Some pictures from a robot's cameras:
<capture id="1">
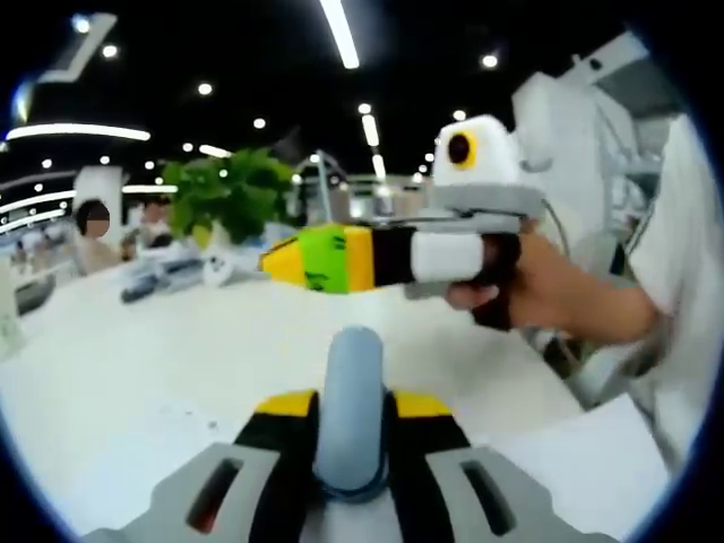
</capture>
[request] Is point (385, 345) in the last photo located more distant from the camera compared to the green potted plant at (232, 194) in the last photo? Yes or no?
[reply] No.
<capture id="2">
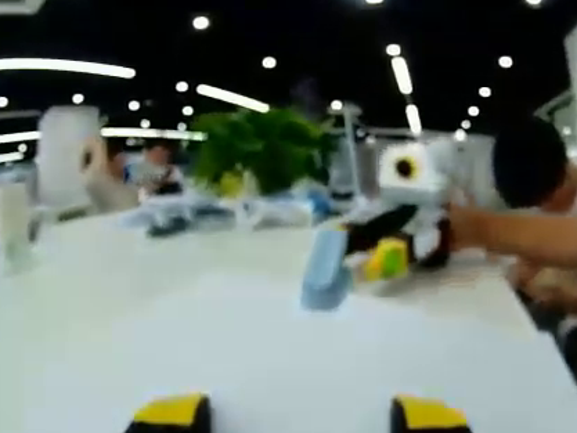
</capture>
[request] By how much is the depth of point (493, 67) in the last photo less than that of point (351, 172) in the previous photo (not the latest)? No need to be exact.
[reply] 194 cm.
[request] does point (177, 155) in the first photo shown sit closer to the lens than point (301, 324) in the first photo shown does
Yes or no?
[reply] No.
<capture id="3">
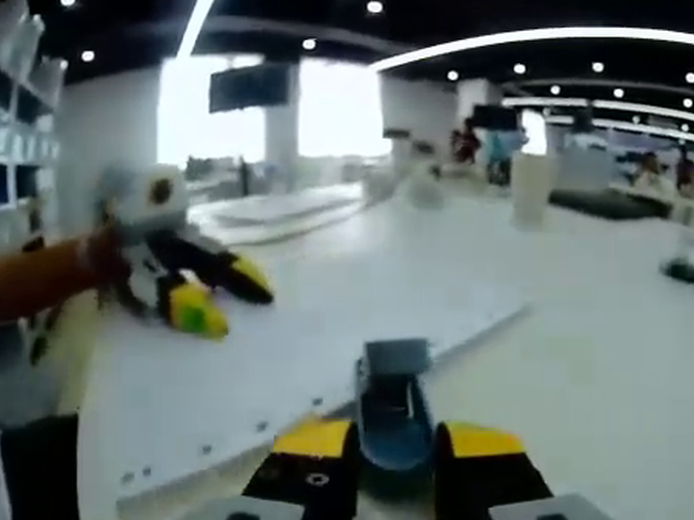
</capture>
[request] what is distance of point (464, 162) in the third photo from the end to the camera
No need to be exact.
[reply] Approximately 13 cm.
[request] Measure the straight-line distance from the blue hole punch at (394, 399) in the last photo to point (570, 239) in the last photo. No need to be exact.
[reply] Approximately 45 cm.
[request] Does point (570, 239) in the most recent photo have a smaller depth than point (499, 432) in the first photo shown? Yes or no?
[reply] No.
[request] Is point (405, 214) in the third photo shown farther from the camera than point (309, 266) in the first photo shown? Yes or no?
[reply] Yes.
